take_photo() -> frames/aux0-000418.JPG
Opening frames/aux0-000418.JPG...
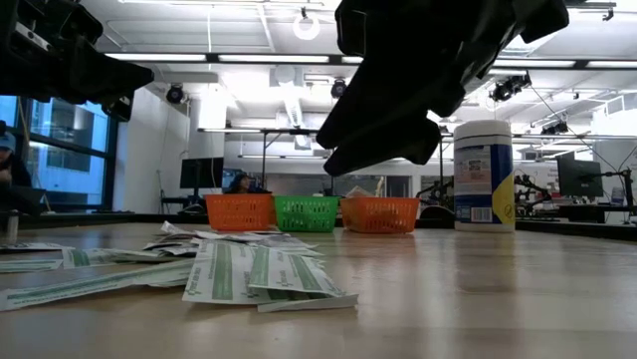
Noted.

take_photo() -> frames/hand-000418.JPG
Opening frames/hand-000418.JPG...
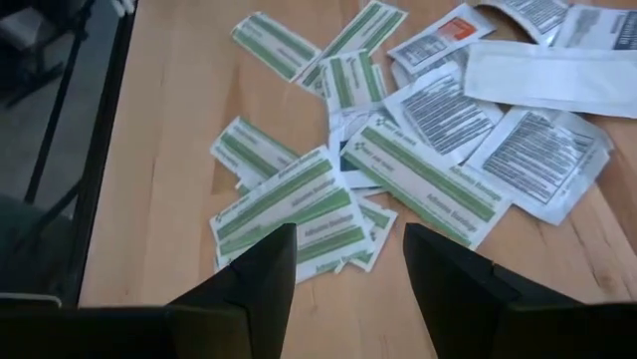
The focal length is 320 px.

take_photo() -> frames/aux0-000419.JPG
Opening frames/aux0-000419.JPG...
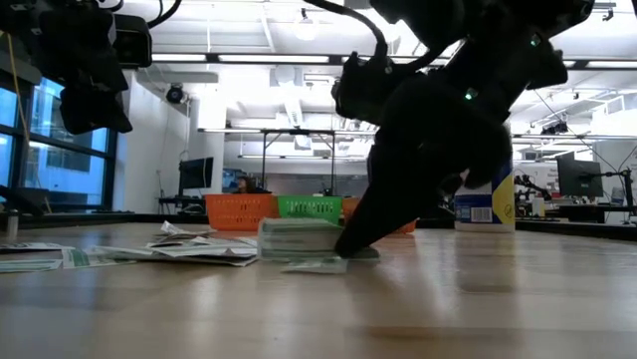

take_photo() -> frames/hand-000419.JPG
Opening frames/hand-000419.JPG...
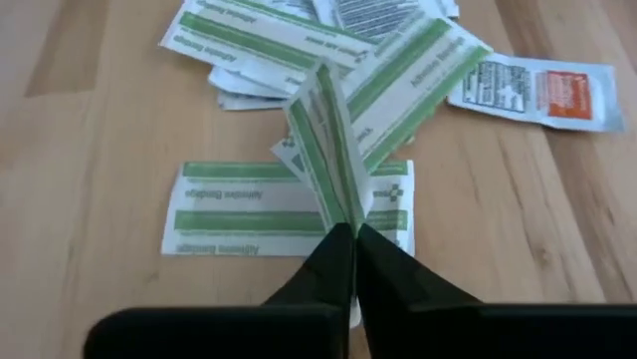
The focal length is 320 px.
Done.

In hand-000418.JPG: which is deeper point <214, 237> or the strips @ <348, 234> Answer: Point <214, 237>
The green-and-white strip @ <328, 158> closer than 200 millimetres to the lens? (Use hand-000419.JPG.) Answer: Yes
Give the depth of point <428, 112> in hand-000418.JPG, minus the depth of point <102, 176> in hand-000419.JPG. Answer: 64 millimetres
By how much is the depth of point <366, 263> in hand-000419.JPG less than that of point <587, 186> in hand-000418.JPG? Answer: 70 millimetres
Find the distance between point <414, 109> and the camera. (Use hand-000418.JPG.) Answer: Approx. 191 millimetres
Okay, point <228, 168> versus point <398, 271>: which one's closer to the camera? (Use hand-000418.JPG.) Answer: Point <398, 271>
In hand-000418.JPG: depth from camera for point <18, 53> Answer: Approx. 2120 millimetres
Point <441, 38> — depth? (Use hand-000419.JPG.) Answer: Approx. 134 millimetres
